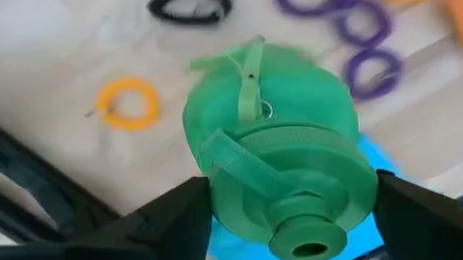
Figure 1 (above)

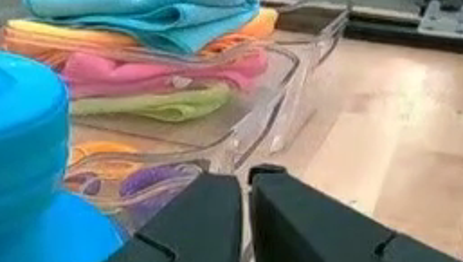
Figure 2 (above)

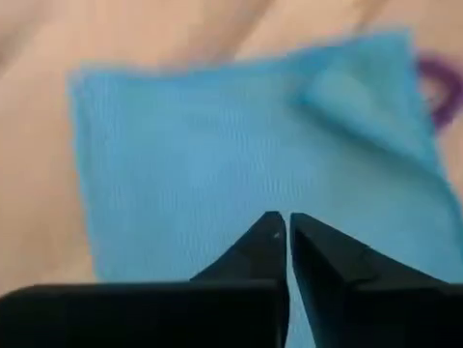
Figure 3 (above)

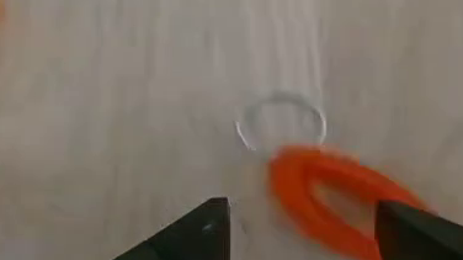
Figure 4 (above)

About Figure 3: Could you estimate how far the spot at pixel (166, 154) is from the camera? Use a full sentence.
From where the picture was taken, the spot at pixel (166, 154) is about 133mm away.
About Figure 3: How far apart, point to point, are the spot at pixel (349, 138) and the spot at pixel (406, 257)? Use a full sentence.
Going straight from the spot at pixel (349, 138) to the spot at pixel (406, 257) covers 52mm.
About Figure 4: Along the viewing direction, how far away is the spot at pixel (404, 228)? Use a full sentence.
The z-distance from the camera to the spot at pixel (404, 228) is 88mm.
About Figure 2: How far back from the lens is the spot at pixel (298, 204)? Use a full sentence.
The z-distance from the camera to the spot at pixel (298, 204) is 86mm.
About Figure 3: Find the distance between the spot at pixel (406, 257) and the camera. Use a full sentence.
The distance between the lens and the spot at pixel (406, 257) is 119mm.
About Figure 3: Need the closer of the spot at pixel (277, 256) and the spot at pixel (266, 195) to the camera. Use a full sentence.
Of the spot at pixel (277, 256) and the spot at pixel (266, 195), the lower depth value goes to the spot at pixel (277, 256).
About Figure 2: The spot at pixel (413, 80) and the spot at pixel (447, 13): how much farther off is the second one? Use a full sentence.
From the viewpoint, the spot at pixel (447, 13) is farther than the spot at pixel (413, 80) by approximately 110mm.
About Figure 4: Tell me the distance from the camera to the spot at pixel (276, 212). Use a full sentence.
Relative to the camera, the spot at pixel (276, 212) sits at a depth of 126mm.
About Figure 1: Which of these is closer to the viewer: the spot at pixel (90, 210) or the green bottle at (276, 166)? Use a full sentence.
For the spot at pixel (90, 210) versus the green bottle at (276, 166), closer to the camera is the green bottle at (276, 166).
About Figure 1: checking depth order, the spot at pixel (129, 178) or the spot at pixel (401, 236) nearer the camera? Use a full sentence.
Looking at the spot at pixel (129, 178) and the spot at pixel (401, 236), the camera sits closer to the spot at pixel (401, 236).
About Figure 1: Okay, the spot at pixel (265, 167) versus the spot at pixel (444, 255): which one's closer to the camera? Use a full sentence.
Depth-wise, of the spot at pixel (265, 167) and the spot at pixel (444, 255), the nearer is the spot at pixel (444, 255).
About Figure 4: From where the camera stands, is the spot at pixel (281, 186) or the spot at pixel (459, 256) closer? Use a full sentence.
Of the spot at pixel (281, 186) and the spot at pixel (459, 256), the shallower in depth is the spot at pixel (459, 256).
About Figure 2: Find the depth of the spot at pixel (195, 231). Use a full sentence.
From the look of it, the spot at pixel (195, 231) is 76mm from the camera.
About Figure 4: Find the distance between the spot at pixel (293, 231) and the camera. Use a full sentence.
The spot at pixel (293, 231) is at a depth of 124mm.
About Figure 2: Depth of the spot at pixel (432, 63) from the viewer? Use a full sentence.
From where the picture was taken, the spot at pixel (432, 63) is about 568mm away.
